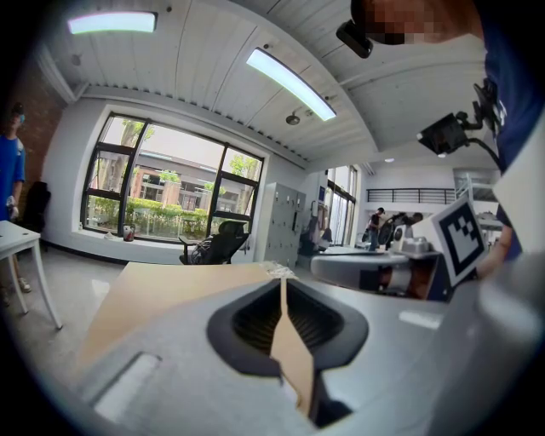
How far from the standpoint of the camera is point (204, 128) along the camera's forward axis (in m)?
1.784

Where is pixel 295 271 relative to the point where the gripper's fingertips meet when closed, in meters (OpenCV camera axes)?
(0.415, 1.216, 2.591)

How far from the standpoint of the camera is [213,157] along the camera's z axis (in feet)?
7.204

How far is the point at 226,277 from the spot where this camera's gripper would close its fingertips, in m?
0.689

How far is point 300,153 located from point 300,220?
163.3 centimetres

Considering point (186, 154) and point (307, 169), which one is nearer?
point (186, 154)

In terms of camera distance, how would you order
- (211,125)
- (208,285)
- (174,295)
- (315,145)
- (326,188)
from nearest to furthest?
(174,295), (208,285), (211,125), (315,145), (326,188)

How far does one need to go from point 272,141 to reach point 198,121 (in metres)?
1.474

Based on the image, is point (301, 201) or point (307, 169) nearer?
point (301, 201)

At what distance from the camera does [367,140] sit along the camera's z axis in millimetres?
1848

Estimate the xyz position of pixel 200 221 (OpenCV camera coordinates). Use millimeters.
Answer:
(-1437, 133, 2181)

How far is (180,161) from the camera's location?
1856mm

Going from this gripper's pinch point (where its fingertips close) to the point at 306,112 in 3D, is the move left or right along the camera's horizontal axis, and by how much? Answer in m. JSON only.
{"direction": "right", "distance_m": 0.431}

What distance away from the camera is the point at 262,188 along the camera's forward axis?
2.638m

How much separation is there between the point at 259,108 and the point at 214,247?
2062mm

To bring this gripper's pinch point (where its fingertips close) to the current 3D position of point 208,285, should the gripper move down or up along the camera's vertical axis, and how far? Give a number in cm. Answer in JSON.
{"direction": "down", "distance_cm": 28.9}

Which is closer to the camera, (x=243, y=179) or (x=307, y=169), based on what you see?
(x=243, y=179)

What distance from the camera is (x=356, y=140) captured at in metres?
1.961

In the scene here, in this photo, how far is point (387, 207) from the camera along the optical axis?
381.1 cm

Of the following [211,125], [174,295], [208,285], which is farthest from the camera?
[211,125]

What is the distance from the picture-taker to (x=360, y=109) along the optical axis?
48.75 inches

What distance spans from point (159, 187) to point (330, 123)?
303.2cm

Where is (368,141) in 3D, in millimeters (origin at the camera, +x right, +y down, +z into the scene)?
(1683, -1351, 1864)

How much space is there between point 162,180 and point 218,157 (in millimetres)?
1118

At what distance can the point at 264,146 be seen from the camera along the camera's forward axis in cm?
251.0

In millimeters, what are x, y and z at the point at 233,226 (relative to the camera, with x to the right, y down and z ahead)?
(-425, 111, 1208)

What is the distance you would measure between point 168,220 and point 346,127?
339.1cm
